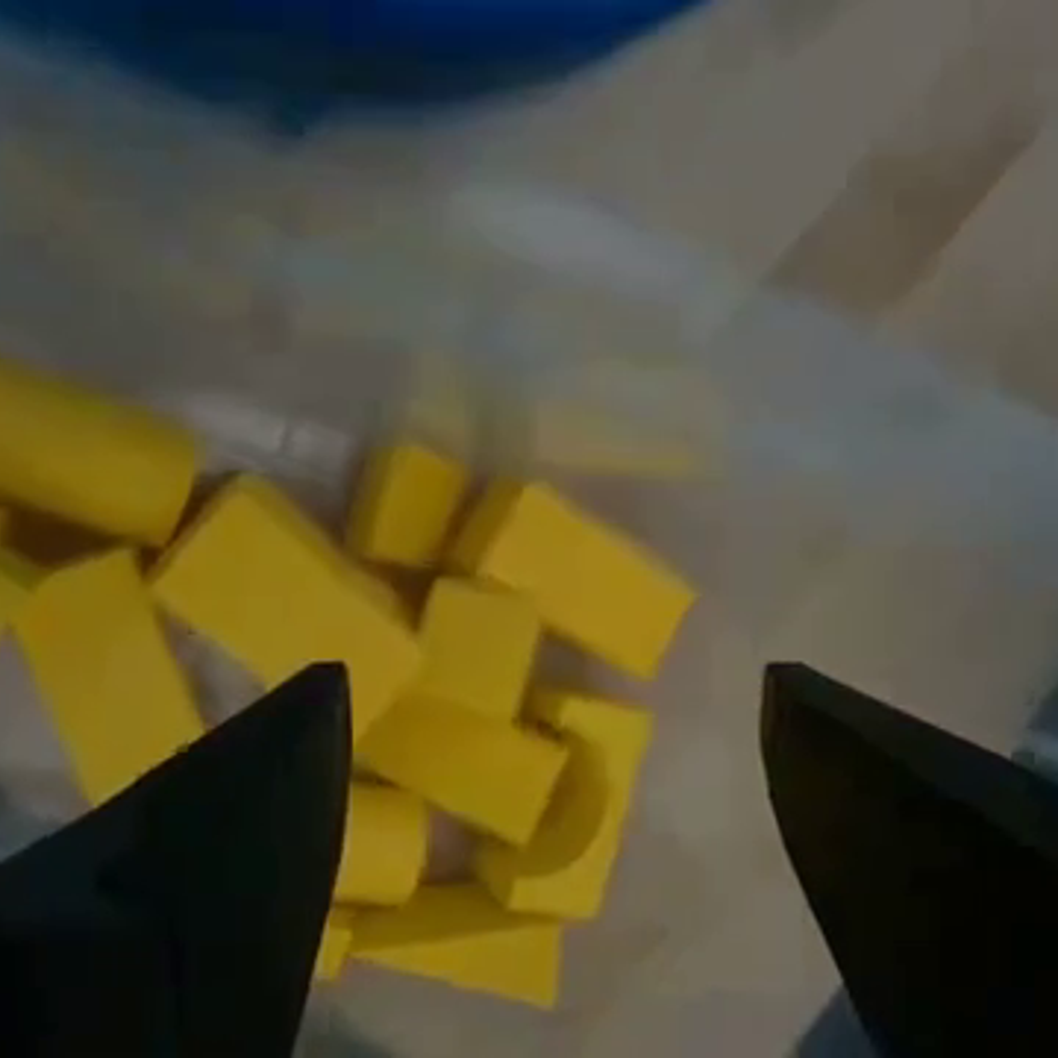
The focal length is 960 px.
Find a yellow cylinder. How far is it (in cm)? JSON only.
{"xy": [389, 824], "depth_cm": 24.9}
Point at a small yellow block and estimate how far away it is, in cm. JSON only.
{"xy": [545, 880], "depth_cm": 25.8}
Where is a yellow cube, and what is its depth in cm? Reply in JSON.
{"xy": [107, 674], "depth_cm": 22.0}
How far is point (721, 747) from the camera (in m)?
0.31
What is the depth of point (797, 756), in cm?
9.6
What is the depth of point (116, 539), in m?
0.22
